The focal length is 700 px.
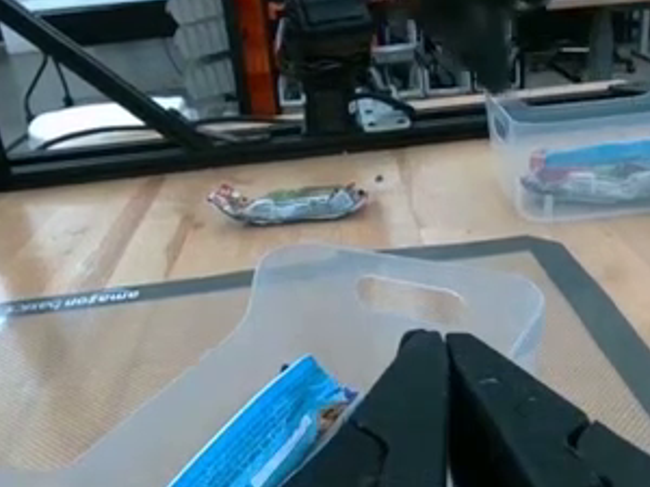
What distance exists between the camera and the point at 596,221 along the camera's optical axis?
0.524 meters

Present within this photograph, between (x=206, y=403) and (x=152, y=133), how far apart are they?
1.839ft

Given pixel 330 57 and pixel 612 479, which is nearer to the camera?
pixel 612 479

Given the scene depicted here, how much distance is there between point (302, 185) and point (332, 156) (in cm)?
7.8

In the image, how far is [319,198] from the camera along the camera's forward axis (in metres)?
0.589

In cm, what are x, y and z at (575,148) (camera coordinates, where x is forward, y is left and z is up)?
(52.3, -19.1, 7.2)

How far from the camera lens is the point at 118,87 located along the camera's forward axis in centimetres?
73.1

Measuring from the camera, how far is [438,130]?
740 millimetres

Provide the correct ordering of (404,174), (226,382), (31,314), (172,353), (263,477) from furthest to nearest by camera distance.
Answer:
(404,174)
(31,314)
(172,353)
(226,382)
(263,477)

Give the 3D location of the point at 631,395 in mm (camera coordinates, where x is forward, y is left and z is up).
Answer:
(335, -151, -75)

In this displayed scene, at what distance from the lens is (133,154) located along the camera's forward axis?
0.762 metres

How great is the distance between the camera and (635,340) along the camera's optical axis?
377 mm

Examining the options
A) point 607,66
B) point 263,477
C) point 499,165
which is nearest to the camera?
point 263,477

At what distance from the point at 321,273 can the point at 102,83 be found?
1.571 ft

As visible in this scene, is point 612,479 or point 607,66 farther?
point 607,66

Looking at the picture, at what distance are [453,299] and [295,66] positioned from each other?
1.511ft

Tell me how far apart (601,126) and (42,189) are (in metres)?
0.557

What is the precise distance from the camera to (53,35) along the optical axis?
715 millimetres

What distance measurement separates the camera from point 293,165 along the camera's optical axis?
2.389 ft

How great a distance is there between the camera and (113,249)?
1.916 ft

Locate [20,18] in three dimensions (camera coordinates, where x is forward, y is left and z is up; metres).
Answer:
(0.706, 0.296, 0.220)

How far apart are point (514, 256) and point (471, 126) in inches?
11.23

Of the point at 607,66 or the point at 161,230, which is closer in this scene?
the point at 161,230
